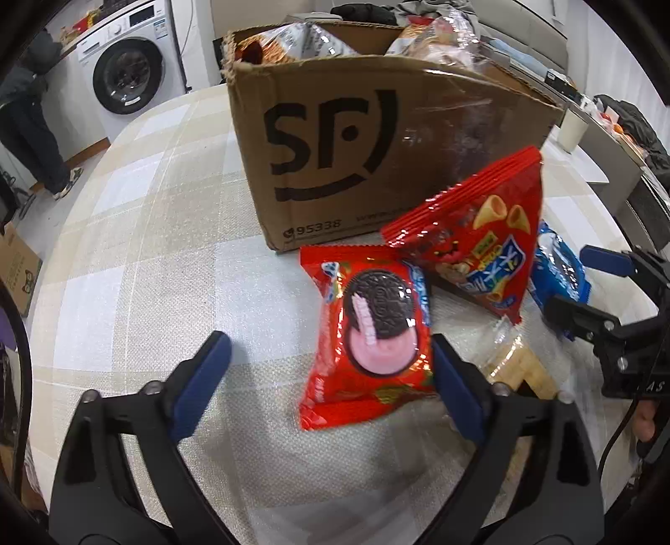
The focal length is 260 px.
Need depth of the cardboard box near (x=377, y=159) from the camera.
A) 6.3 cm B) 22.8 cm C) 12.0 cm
C
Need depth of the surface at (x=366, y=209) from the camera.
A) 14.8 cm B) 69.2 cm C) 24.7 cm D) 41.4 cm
A
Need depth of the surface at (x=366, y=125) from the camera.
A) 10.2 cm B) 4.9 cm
A
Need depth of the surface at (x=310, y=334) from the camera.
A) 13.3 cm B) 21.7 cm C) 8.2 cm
A
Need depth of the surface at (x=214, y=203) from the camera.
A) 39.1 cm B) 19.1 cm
B
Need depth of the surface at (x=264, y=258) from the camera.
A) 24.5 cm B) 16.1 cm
B
